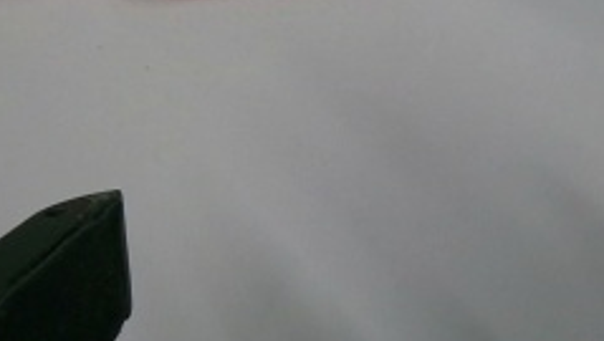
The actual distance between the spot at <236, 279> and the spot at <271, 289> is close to 0.010 meters.
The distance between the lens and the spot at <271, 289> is 0.145 meters.
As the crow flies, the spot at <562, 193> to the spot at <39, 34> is 0.194 meters.
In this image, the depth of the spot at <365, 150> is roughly 0.164 meters.
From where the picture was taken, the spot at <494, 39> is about 0.181 meters away.
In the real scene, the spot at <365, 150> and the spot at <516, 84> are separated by 0.054 meters, point to point.
